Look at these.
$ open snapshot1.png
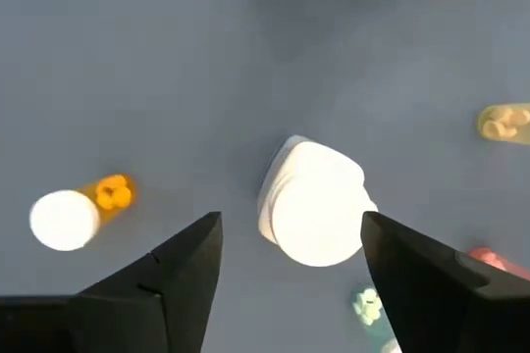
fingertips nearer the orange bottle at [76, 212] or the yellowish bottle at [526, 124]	The orange bottle.
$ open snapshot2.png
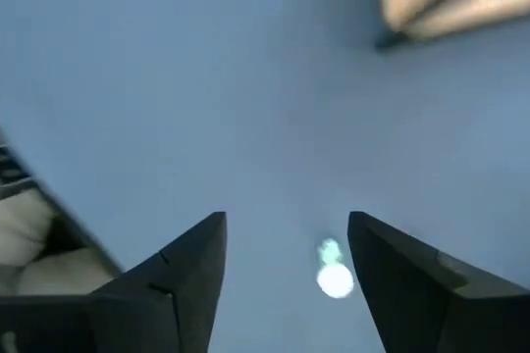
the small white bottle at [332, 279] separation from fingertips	17.8 cm.
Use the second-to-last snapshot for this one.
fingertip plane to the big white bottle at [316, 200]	1.2 cm.
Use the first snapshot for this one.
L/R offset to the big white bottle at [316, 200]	0.9 cm to the right.
